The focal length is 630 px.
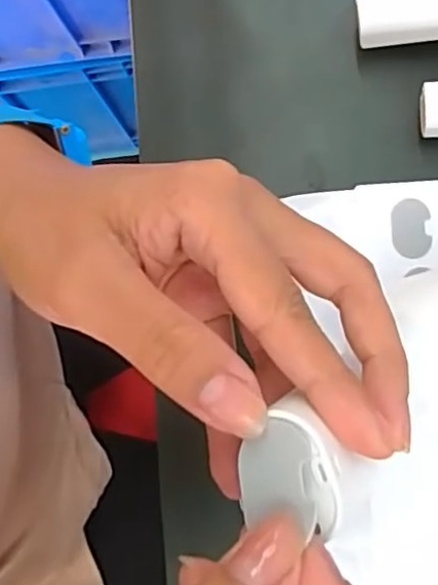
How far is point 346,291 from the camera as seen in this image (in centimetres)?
18.1

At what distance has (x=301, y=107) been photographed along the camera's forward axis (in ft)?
1.059

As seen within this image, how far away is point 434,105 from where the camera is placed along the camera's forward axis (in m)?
0.290

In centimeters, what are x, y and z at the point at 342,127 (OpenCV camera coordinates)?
(6.5, -8.7, 31.8)

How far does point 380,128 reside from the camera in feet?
1.030

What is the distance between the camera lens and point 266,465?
0.162 meters

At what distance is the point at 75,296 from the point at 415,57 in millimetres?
243

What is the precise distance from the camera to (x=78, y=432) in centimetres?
44.1

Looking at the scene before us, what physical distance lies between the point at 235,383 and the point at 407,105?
21.4 cm

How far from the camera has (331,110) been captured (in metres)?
0.320

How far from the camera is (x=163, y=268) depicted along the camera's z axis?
0.179m

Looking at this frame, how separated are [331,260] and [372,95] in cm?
17.3

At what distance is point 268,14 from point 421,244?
0.152 metres

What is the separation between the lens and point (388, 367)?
0.176 meters

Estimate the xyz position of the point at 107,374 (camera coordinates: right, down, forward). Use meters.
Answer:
(-0.093, 0.064, 0.579)

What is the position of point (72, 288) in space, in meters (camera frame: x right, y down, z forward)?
(-0.036, -0.002, 0.165)
